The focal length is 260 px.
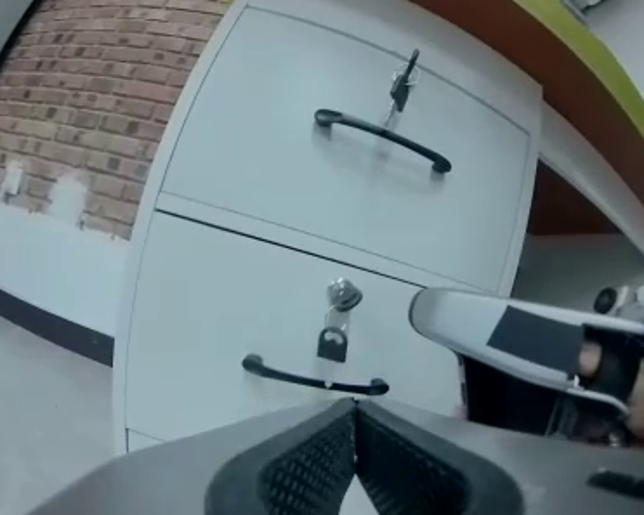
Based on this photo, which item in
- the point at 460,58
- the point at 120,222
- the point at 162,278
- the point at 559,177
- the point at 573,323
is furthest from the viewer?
the point at 120,222

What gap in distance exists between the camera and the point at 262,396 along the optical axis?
0.189 m

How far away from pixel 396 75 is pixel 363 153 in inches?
3.19

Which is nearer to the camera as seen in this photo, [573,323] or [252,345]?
[573,323]

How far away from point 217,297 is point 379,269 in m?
0.122

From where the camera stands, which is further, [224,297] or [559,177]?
[559,177]

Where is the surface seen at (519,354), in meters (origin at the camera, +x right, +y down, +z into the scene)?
(0.078, 0.038, 0.083)

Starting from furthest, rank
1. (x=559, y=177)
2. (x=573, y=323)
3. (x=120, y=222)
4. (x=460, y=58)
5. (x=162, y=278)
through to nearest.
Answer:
1. (x=120, y=222)
2. (x=559, y=177)
3. (x=460, y=58)
4. (x=162, y=278)
5. (x=573, y=323)

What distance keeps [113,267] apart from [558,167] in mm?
968

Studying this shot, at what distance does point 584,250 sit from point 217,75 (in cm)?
62.0

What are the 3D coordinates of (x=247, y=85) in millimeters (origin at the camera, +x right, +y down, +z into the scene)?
(-59, -131, 181)

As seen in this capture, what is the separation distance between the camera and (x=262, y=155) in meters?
0.186

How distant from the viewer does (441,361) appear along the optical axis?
207 millimetres

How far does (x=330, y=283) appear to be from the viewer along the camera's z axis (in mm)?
193

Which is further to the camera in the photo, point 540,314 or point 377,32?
point 377,32

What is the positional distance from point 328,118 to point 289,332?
158mm

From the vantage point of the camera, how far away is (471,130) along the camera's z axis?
8.05 inches

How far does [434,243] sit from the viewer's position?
20.3 centimetres

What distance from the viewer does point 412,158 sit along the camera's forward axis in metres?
0.199

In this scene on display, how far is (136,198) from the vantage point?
0.666 m

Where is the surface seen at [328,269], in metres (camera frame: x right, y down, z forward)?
(0.005, 0.009, 0.193)

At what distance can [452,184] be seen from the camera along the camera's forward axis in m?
0.204

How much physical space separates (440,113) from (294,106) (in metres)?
0.124
